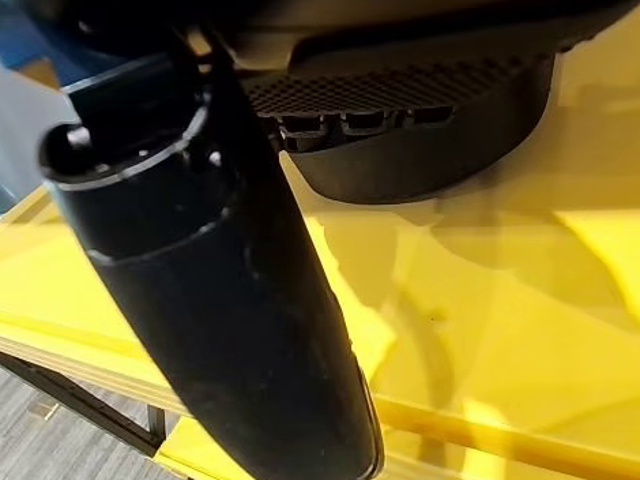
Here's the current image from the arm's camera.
For my depth test, please say which of the spot at pixel (x=379, y=2) and the spot at pixel (x=379, y=274) is the farther object. -> the spot at pixel (x=379, y=274)
For my depth test, please say which of the spot at pixel (x=568, y=213) and the spot at pixel (x=198, y=197) is the farther object. -> the spot at pixel (x=568, y=213)
For my depth test, please say which of the spot at pixel (x=480, y=435) and the spot at pixel (x=496, y=297) is the farther object. -> the spot at pixel (x=496, y=297)
Straight-line distance, the spot at pixel (x=198, y=197) to the spot at pixel (x=328, y=348)? -> ~33 millimeters
need distance the spot at pixel (x=480, y=435) to the spot at pixel (x=568, y=213) -> ~109 millimeters
What's the camera depth reading for the spot at pixel (x=328, y=348)? -> ~67 millimeters
In three-dimensional space, how far apart are the spot at pixel (x=496, y=297) and the spot at pixel (x=379, y=274)? -> ~54 millimeters
